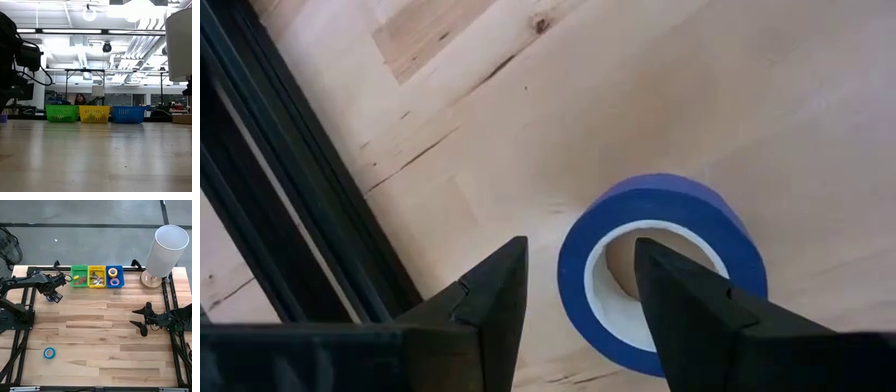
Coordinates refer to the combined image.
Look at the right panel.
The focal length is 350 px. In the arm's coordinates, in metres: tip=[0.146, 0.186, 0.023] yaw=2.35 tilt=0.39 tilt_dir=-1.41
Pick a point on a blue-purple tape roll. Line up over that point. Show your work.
Blue-purple tape roll: at (711, 219)
Where the gripper would land: (583, 260)
Offset right in the image ~ 0.036 m
Offset up in the image ~ 0.015 m
Image right, in the arm's axes = (cos(yaw), sin(yaw)) = (cos(2.35), sin(2.35)) = (-0.703, 0.711)
Image up, in the arm's axes = (-sin(yaw), cos(yaw)) = (-0.711, -0.703)
Move = offset right * image right + offset up * image up = 0.036 * (-0.703, 0.711) + 0.015 * (-0.711, -0.703) = (-0.036, 0.015) m
Goal = tip + move = (0.146, 0.186) + (-0.036, 0.015) = (0.110, 0.201) m
Length of the move = sqrt((-0.036)**2 + 0.015**2) = 0.039 m
Lined up before moving (within 0.02 m)? 0.039 >= 0.02, so no
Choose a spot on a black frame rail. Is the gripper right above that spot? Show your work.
Black frame rail: at (266, 185)
Where the gripper would land: (583, 260)
Offset right in the image ~ -0.156 m
Offset up in the image ~ 0.020 m
Image right, in the arm's axes = (cos(yaw), sin(yaw)) = (cos(2.35), sin(2.35)) = (-0.703, 0.711)
Image up, in the arm's axes = (-sin(yaw), cos(yaw)) = (-0.711, -0.703)
Move = offset right * image right + offset up * image up = -0.156 * (-0.703, 0.711) + 0.020 * (-0.711, -0.703) = (0.095, -0.125) m
Goal = tip + move = (0.146, 0.186) + (0.095, -0.125) = (0.241, 0.061) m
Length of the move = sqrt(0.095**2 + (-0.125)**2) = 0.157 m
Lined up (within 0.02 m)? 0.157 >= 0.02, so no
